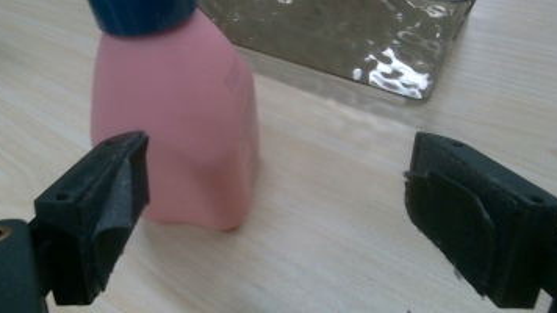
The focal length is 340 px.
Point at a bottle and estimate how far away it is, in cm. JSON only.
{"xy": [176, 85], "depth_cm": 12.4}
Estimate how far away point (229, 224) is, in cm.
17.6
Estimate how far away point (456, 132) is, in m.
0.220
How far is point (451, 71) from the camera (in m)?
0.263
